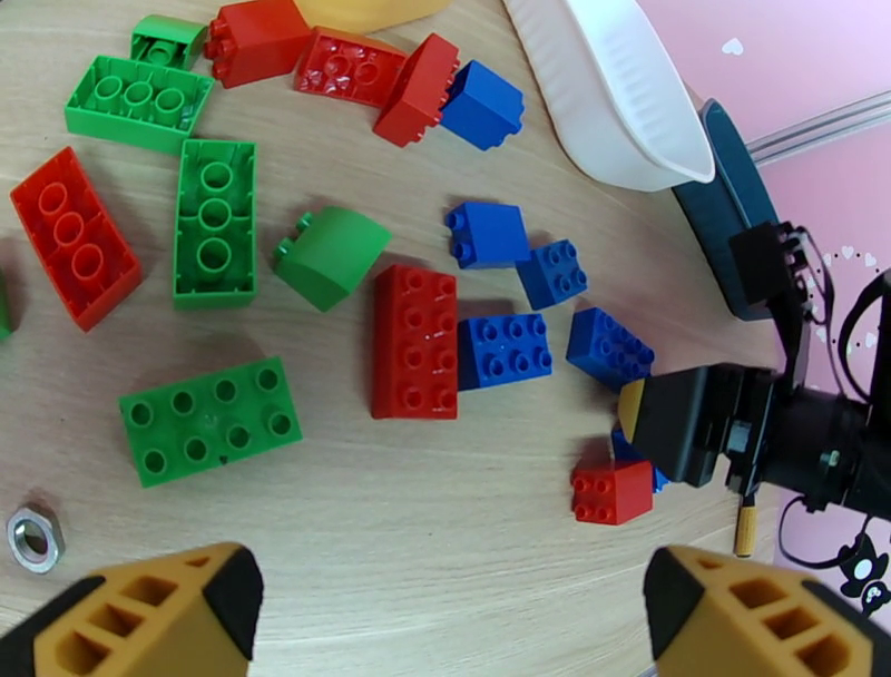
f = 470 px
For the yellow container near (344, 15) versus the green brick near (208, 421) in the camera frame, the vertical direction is up.
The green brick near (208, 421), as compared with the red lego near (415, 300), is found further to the left in the image.
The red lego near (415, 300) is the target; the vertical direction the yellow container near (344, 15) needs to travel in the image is down.
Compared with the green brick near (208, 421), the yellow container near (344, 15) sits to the right in the photo.
